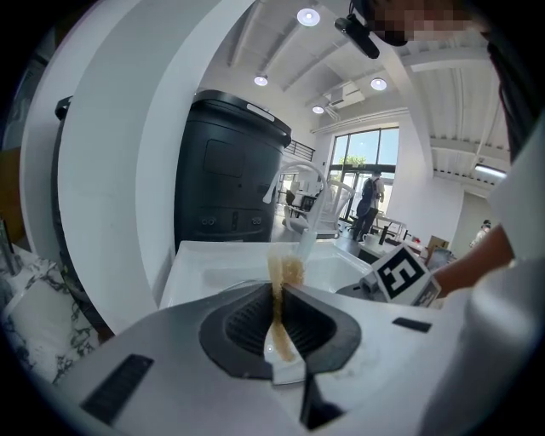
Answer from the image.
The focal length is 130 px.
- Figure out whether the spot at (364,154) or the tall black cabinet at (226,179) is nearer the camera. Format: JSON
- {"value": "tall black cabinet at (226,179)"}
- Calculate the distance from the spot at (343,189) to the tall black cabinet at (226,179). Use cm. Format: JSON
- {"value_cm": 100.4}
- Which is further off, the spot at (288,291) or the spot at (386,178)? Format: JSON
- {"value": "spot at (386,178)"}
